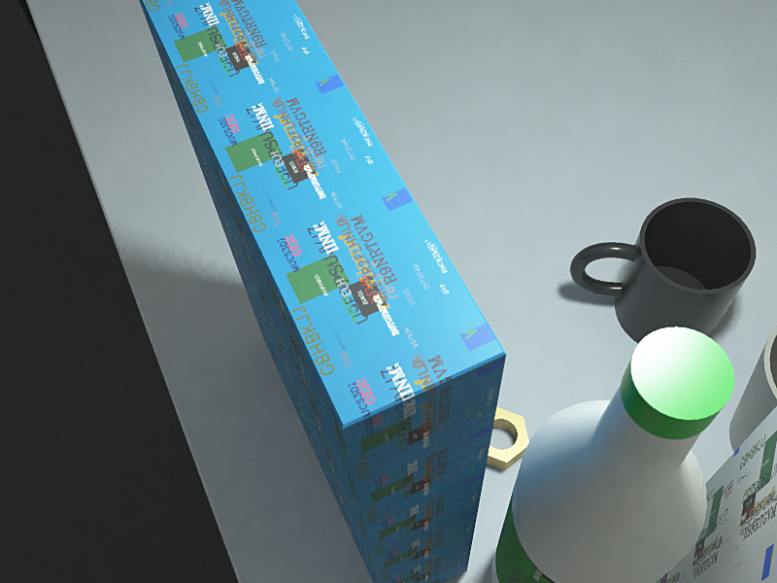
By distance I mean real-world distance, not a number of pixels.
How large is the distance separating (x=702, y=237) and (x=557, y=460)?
0.296m

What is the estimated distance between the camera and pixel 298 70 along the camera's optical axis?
1.050 feet

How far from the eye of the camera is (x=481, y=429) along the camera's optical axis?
12.33 inches

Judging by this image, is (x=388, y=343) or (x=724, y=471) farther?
(x=724, y=471)

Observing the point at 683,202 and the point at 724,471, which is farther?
the point at 683,202

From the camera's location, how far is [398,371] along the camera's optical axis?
261 mm

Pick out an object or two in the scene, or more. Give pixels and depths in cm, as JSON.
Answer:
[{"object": "mug", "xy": [686, 257], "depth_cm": 60.6}]

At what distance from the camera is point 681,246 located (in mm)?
597

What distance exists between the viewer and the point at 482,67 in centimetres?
72.5

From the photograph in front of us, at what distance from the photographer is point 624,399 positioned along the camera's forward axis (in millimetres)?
274

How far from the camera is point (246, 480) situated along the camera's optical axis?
1.846 feet

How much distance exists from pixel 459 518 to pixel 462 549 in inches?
2.75

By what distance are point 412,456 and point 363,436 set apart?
1.63 inches

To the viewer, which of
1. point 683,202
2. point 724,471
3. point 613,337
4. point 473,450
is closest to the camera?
point 473,450

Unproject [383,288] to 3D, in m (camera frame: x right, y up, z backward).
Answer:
(-0.002, 0.001, -0.275)

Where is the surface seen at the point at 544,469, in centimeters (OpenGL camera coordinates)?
(6.1, -7.0, -34.9)

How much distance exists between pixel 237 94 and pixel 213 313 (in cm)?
32.6

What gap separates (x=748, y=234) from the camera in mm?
540
